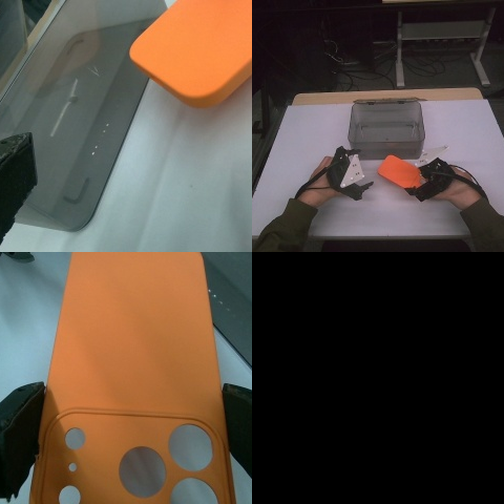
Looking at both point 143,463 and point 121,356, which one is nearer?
point 121,356

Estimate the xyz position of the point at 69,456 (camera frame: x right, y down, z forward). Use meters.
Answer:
(-0.018, 0.025, 0.073)

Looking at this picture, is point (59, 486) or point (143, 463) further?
point (143, 463)

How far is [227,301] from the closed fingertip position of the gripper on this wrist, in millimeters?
131

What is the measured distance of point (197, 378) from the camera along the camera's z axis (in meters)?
0.086

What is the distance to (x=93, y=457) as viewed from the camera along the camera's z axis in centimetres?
7.3

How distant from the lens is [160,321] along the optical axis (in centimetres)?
9.4

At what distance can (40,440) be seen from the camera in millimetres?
76

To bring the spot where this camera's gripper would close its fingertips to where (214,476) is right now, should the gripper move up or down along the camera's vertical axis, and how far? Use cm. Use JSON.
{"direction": "down", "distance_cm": 2.5}

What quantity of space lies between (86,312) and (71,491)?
89mm

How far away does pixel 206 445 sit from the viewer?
144mm

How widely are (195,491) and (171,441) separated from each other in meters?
0.030

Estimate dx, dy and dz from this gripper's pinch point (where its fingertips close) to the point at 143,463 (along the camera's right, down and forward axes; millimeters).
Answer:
(10, 45, 25)

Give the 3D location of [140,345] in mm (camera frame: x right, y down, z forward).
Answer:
(5, -13, 89)

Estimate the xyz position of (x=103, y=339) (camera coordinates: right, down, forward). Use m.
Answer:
(-0.009, -0.015, 0.089)

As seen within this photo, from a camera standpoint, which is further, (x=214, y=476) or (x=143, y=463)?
(x=143, y=463)

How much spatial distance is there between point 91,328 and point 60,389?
1.09 inches

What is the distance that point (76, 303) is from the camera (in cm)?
9.5

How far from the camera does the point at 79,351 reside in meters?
0.087

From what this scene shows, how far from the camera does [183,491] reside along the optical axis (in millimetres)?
129

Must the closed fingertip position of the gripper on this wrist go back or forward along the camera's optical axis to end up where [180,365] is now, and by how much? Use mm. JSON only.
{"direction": "back", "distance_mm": 25}

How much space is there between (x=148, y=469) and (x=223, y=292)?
152mm

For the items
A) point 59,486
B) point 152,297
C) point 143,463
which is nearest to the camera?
point 59,486

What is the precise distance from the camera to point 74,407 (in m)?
0.079

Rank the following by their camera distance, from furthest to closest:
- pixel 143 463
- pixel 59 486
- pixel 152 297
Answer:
pixel 143 463, pixel 152 297, pixel 59 486

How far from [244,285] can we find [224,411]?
0.520 ft
